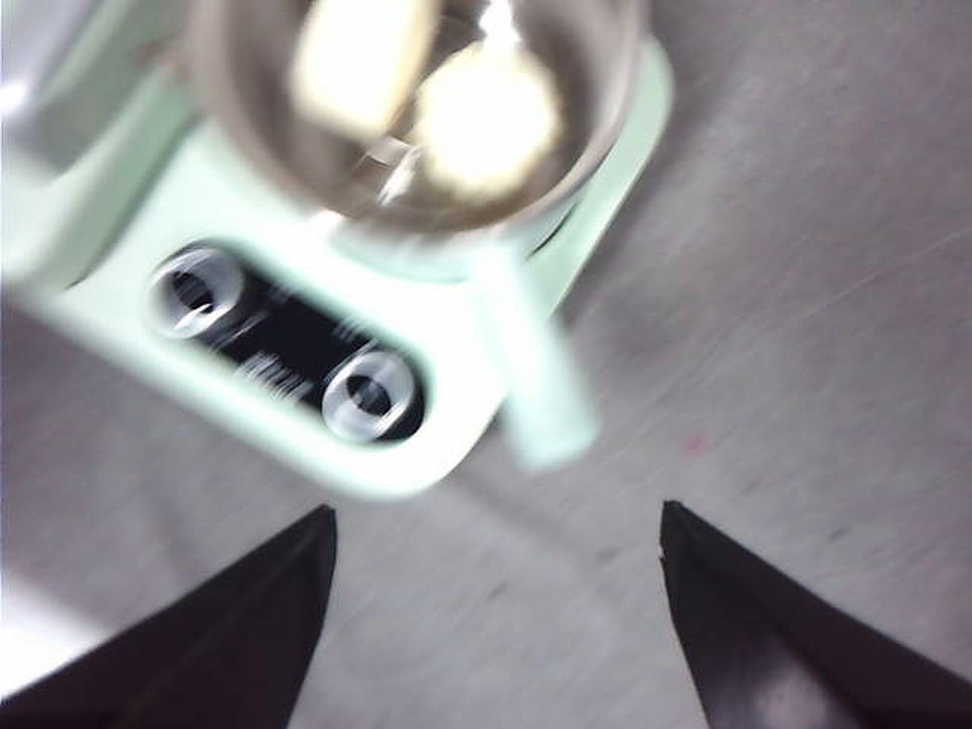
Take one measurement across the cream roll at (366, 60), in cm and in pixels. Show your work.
Real span ~ 4.6 cm
Endpoints: (300, 38), (419, 78)
Span in pixels = sqrt((419 - 300)**2 + (78 - 38)**2) = 126 px
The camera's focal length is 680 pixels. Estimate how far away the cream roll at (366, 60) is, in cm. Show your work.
Distance = focal length * real span / span in pixels = 680 * 4.6 / 126 = 24.8 cm
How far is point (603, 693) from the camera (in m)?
0.363
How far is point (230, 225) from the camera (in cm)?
31.1
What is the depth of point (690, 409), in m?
0.373
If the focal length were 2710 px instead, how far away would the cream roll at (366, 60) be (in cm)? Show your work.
Distance = focal length * real span / span in pixels = 2710 * 4.6 / 126 = 98.9 cm
